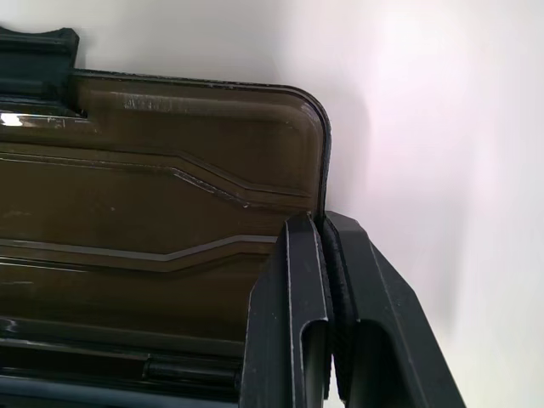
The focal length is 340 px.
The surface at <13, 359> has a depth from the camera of 0.103 m.
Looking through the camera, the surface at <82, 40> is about 0.110 m away.
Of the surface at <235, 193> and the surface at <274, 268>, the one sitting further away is the surface at <235, 193>.
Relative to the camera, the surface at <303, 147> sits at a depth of 0.095 m.
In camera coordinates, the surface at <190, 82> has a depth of 0.097 m.
